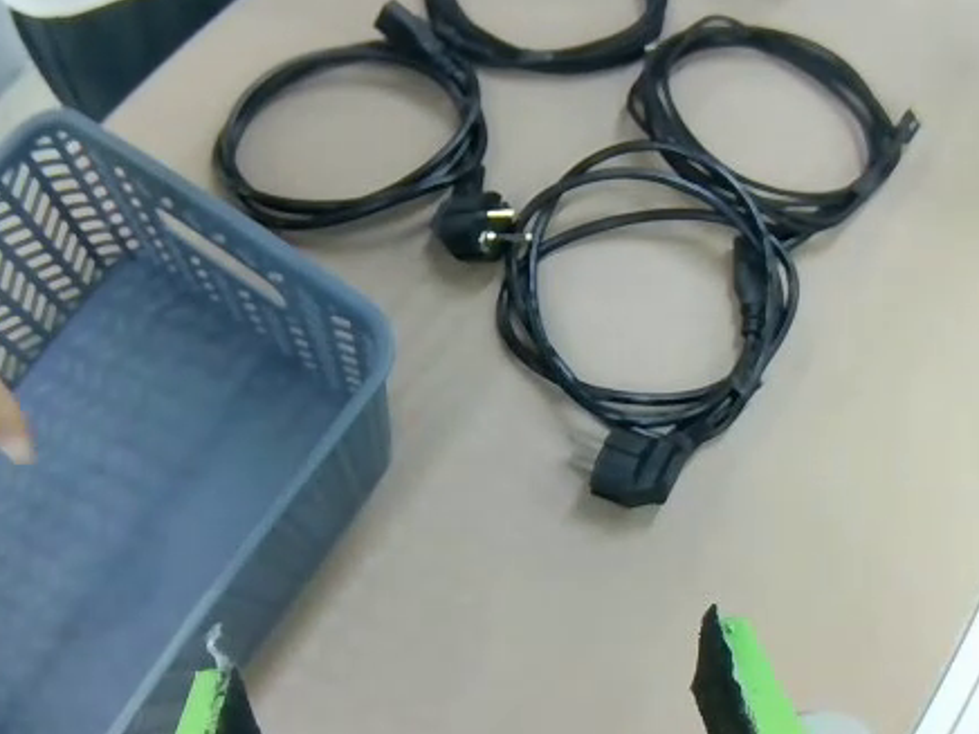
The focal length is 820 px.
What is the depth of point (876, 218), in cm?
45.0
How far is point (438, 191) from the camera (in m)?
0.436
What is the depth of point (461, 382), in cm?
41.7
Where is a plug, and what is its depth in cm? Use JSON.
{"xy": [638, 468], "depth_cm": 37.4}
